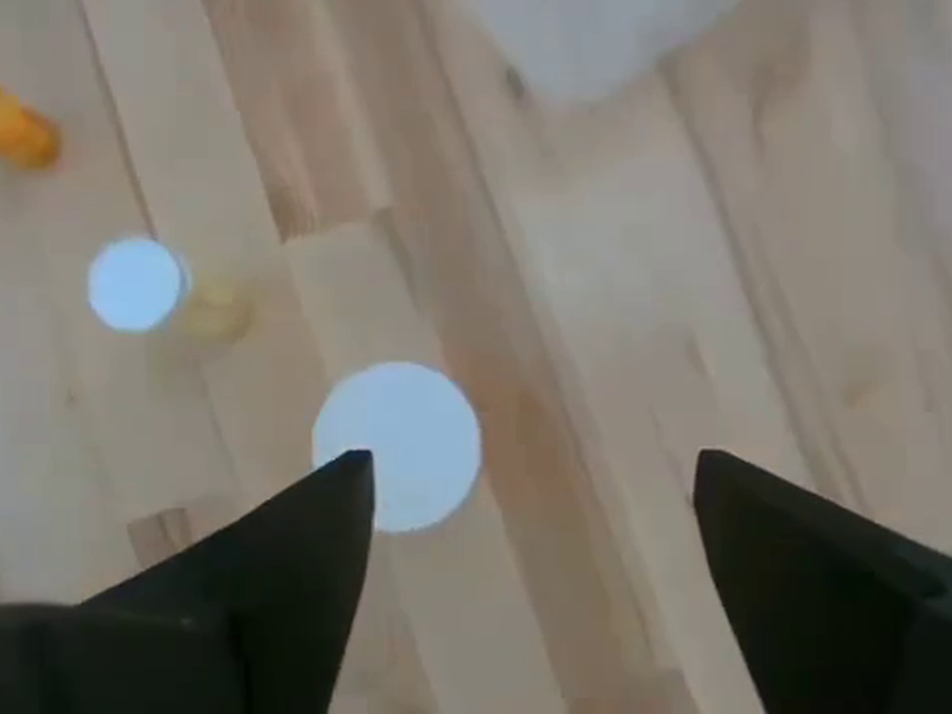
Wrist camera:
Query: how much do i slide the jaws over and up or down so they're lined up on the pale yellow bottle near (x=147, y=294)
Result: Left by 0.097 m, up by 0.011 m
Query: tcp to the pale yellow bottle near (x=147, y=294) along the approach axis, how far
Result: 0.074 m
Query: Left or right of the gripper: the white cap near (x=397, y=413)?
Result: Left
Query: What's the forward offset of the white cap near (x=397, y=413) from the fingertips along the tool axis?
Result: 0.058 m
